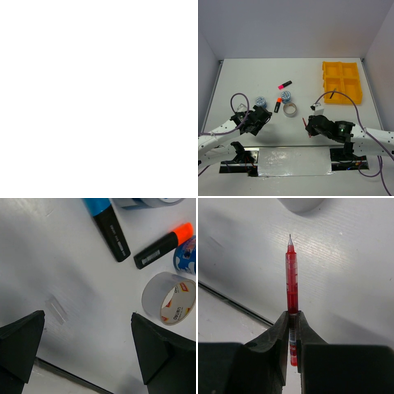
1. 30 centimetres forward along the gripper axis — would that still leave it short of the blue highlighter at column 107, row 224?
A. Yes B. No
B
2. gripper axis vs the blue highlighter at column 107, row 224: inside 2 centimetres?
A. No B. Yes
A
